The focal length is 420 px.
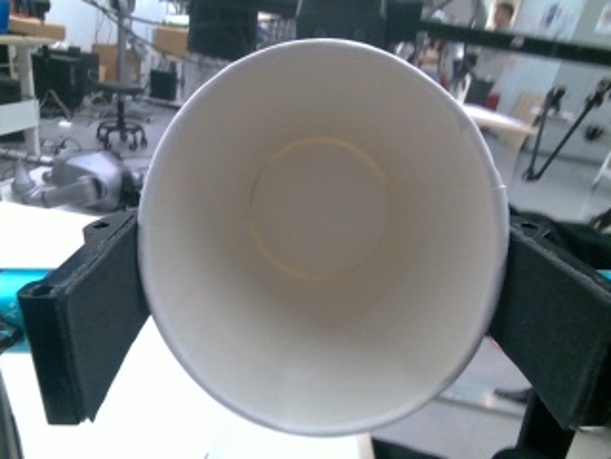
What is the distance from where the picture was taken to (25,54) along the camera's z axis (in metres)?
2.329

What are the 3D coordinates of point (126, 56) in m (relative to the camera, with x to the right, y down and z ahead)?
(-1.763, -1.708, 3.942)

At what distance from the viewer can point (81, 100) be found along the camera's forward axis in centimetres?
380.2

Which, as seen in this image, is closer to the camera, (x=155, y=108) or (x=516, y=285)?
(x=516, y=285)

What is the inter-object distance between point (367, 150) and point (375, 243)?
33mm

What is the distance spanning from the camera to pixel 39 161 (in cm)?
236.9

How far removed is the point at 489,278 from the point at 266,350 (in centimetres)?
5.8

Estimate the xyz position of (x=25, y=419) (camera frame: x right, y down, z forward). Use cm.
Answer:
(-19.9, 13.6, 27.7)

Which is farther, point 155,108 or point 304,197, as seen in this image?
point 155,108

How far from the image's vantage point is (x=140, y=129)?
3.308 meters

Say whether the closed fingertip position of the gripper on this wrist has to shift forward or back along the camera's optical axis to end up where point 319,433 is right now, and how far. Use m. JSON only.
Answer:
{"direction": "back", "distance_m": 0.021}

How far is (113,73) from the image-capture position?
4041mm

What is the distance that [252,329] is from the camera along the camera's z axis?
116 millimetres

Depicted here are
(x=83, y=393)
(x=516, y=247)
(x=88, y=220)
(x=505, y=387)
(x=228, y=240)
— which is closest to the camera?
(x=83, y=393)

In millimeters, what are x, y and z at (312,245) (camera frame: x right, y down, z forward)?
(2, 6, 144)

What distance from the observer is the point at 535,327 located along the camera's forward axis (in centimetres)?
8.5

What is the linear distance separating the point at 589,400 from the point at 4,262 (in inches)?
20.90

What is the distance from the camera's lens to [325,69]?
93 millimetres

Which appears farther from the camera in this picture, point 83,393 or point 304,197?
point 304,197

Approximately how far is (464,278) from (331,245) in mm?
53

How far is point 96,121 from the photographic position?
354.7 centimetres

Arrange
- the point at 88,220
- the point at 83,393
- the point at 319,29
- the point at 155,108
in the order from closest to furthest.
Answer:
the point at 83,393 < the point at 319,29 < the point at 88,220 < the point at 155,108

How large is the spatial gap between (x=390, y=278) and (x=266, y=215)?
0.044 meters

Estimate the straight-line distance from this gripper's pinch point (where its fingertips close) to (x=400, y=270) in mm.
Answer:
30

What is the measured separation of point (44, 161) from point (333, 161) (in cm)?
279.1

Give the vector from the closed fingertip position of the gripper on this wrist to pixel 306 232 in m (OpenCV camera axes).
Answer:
(0.000, -0.006, 0.027)

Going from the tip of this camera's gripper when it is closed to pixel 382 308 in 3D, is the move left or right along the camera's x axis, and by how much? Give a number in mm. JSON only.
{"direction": "right", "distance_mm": 22}
